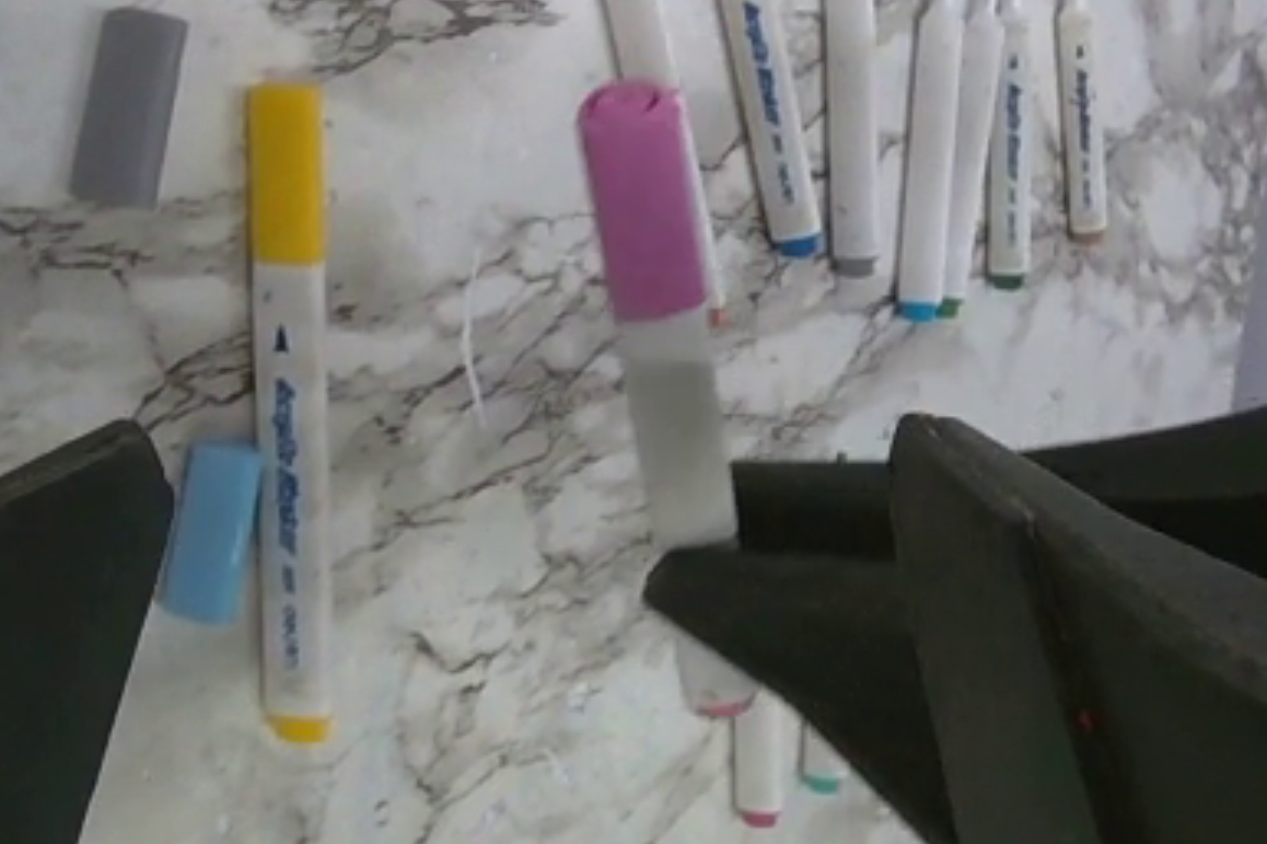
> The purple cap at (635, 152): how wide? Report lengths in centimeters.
1.2 centimeters
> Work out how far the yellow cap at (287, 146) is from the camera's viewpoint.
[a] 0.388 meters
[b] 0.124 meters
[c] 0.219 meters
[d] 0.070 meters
c
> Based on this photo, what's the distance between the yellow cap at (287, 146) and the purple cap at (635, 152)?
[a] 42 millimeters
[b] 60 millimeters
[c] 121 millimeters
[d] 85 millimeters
d
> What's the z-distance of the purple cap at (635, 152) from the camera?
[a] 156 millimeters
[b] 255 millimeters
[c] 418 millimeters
a
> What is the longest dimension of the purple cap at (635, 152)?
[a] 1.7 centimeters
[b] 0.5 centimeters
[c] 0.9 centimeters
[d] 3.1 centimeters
d
